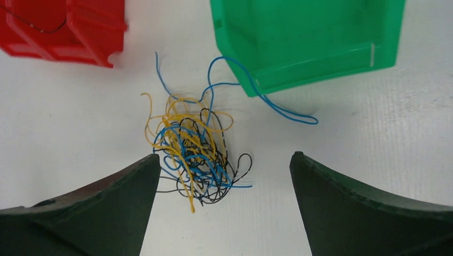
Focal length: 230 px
If I add a logo on one half, which half makes it overlap the red plastic two-compartment bin at (x=57, y=30), left or right? Left
If this photo were printed as a transparency, would the green plastic bin at (x=302, y=42) appear on the left or right when viewed face-down? Left
If this photo were flipped top-to-bottom, on which side of centre would the green plastic bin at (x=302, y=42) be: left or right? Right
If something struck the red plastic two-compartment bin at (x=57, y=30) on its left as seen in the photo, would the red plastic two-compartment bin at (x=57, y=30) move toward the edge or the middle of the frame? The middle
